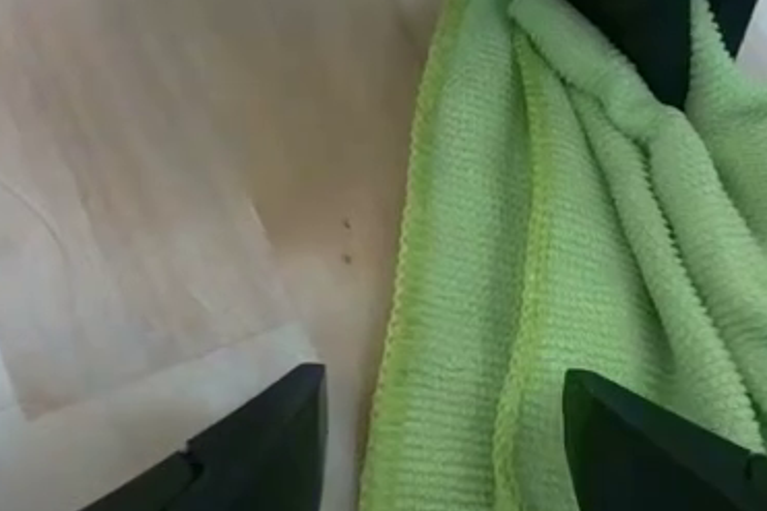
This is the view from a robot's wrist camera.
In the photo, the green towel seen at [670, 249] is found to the right of the gripper.
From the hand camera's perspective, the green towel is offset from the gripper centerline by 1.7 cm up.
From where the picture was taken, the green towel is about 13.0 cm away.
